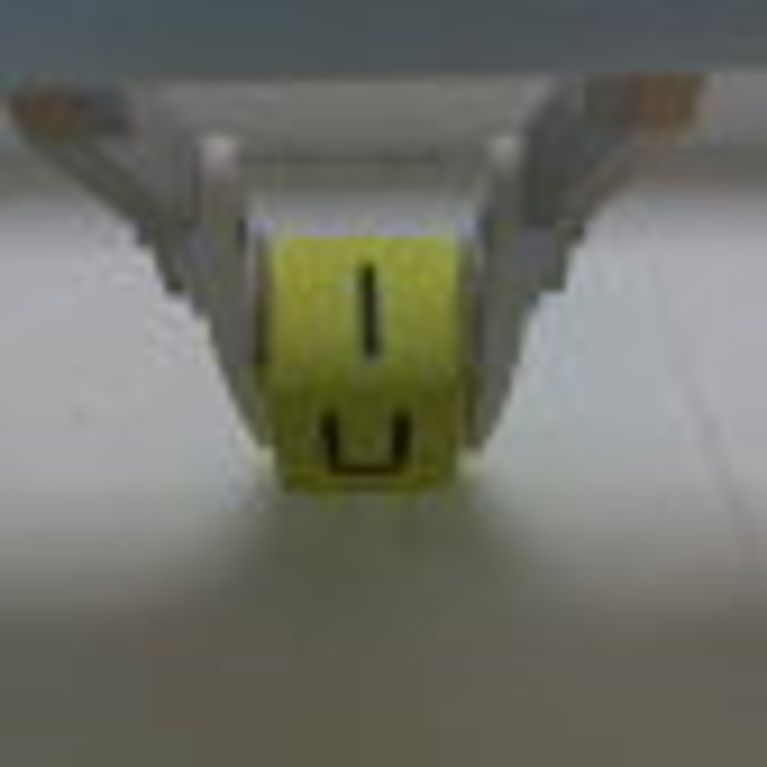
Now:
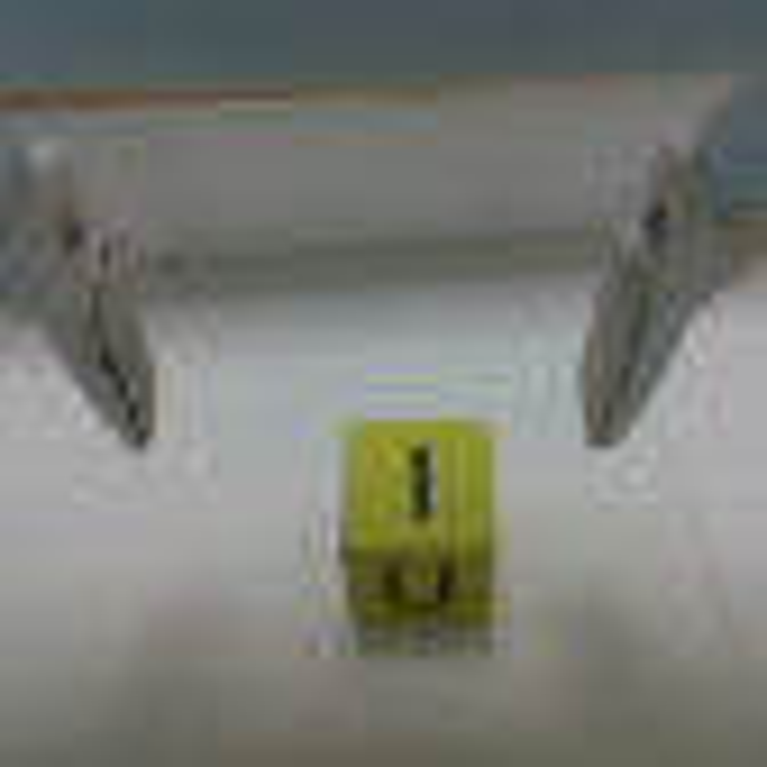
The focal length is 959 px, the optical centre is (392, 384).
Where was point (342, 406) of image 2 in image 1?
hidden
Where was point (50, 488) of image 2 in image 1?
out of view
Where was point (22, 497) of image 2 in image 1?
out of view
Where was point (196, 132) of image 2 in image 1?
out of view
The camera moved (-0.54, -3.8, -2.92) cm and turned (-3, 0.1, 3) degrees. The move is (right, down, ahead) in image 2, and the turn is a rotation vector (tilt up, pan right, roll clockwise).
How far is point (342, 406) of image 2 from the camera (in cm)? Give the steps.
In image 1: hidden, so can't triangulate
Depth ≈ 26.9 cm
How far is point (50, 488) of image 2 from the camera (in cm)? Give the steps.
In image 1: out of view, so can't triangulate
Depth ≈ 25.3 cm
